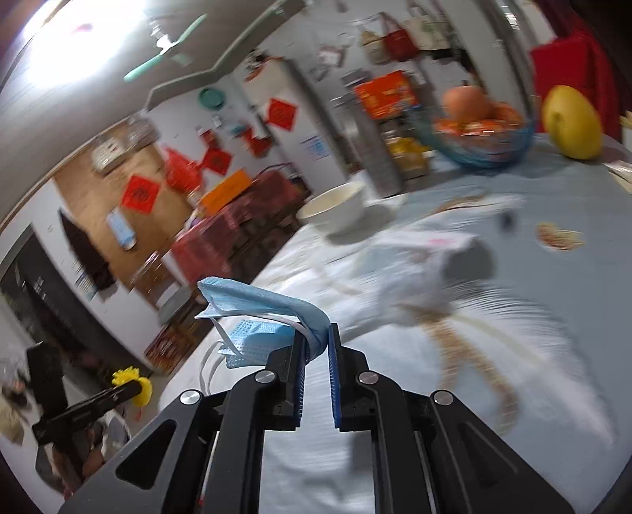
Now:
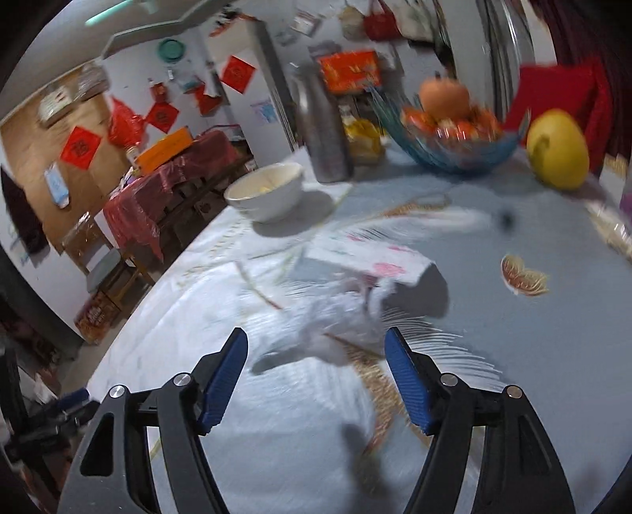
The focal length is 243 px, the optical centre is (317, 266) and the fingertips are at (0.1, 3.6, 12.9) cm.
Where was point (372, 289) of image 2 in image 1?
[427, 258]
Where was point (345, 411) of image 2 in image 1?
[419, 361]
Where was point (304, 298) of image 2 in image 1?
[376, 282]
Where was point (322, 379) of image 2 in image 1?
[396, 339]
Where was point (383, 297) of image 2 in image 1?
[437, 263]
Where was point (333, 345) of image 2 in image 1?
[404, 312]
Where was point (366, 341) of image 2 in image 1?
[429, 303]
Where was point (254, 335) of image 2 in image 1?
[336, 317]
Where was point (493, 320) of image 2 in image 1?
[535, 273]
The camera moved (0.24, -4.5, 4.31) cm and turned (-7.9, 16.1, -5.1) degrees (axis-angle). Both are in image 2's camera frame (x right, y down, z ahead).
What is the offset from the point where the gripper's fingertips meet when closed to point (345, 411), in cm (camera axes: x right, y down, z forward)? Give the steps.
Same point in image 1: (419, 361)
Lens distortion: too large to triangulate
Depth ~ 14.2 cm
Right of the camera ~ 1.9 cm
Down from the camera ~ 9.7 cm
From the fingertips = (right, down, depth) - fingertips = (1.9, 9.7, 14.2) - (0.1, 3.6, 12.9) = (1.8, 6.1, 1.3) cm
Between the fingers? no
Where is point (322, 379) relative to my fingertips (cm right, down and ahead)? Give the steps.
Same point in image 1: (396, 339)
Lens distortion: small
With the camera's turn undone = (396, 339) rotated by (7.9, -16.1, 5.1) degrees = (319, 304)
Parallax in y = 304 - 379 = -75 px
Pixels from centre = 304 - 266 = 38 px
Depth = (focal length * move down - pixels from centre * move ahead) / parallax = (243 * (-4.5) - 38 * 4.31) / (-75) = (-1093.5 - 163.78) / (-75) = -1257.28 / (-75) = 16.8 cm
Right of the camera ~ 0.4 cm
Down from the camera ~ 8.5 cm
From the fingertips = (right, down, depth) - fingertips = (0.4, 8.5, 16.8) - (0.1, 3.6, 12.9) = (0.3, 4.9, 3.9) cm
Between the fingers? no
